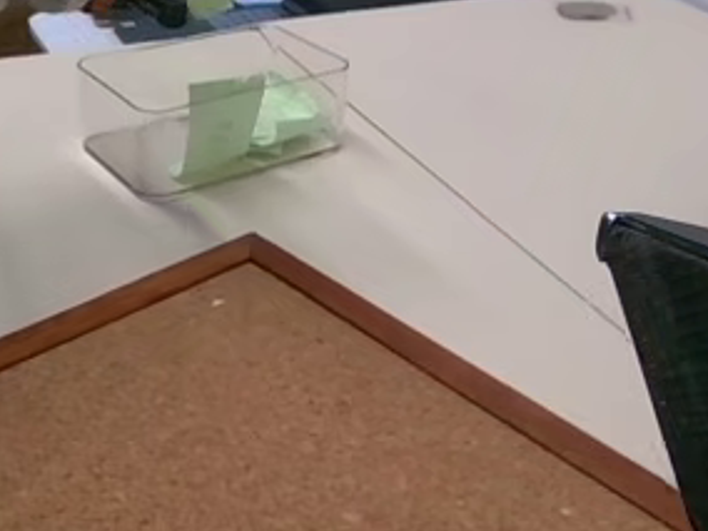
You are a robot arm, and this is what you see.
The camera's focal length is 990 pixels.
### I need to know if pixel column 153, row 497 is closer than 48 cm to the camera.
yes

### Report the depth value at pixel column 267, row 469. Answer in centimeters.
approximately 35.9 cm

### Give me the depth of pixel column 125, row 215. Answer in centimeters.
approximately 52.9 cm

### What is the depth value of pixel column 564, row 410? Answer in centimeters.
approximately 42.9 cm

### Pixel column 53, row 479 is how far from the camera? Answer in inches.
approximately 13.4 in

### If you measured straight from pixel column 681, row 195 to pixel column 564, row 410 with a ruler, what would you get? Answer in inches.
approximately 9.0 in

